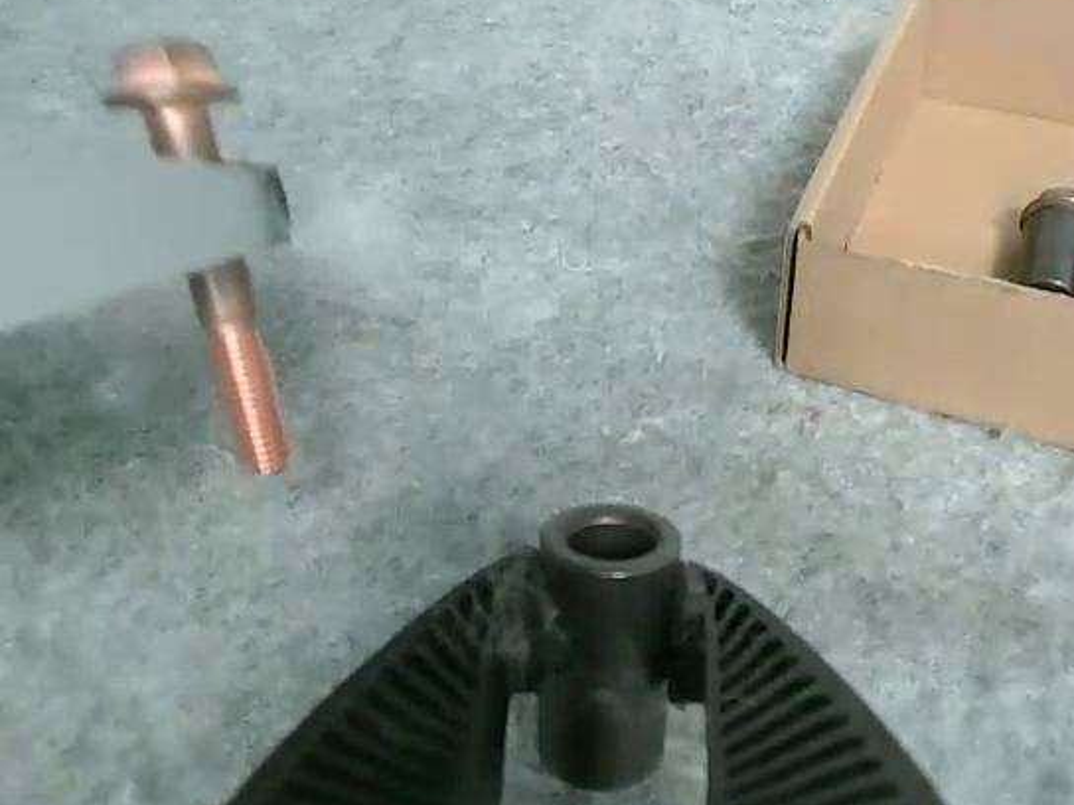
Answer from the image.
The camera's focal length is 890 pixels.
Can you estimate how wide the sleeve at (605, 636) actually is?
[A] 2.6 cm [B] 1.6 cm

B

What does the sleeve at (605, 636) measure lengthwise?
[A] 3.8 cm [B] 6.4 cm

A

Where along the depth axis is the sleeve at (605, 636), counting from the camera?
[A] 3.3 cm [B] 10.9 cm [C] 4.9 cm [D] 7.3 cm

B

